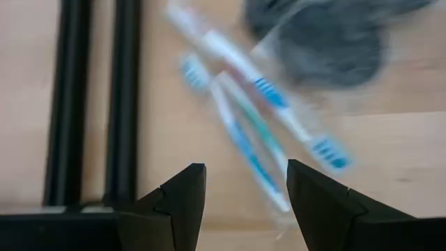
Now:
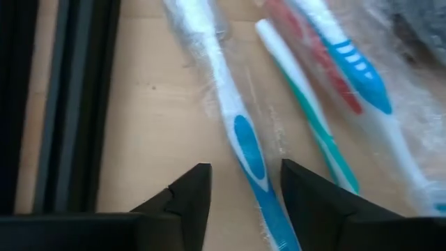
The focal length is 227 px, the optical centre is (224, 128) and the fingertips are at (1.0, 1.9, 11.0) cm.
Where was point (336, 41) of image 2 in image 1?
[255, 80]
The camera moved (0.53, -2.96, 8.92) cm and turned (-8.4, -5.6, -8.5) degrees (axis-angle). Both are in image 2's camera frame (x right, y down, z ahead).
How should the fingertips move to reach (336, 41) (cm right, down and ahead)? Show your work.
Same point in image 1: (255, 80)
Lens distortion: too large to triangulate
Estimated depth: about 10.6 cm
Right of the camera = (x - centre x) * depth / focal length = (336 - 224) * 10.6 / 227 = 5.2 cm
Down from the camera = (y - centre y) * depth / focal length = (41 - 128) * 10.6 / 227 = -4.1 cm
From the fingertips = (right, down, depth) - fingertips = (5.2, -4.1, 10.6) - (1.0, 1.9, 11.0) = (4.2, -6.0, -0.4) cm
Between the fingers? no
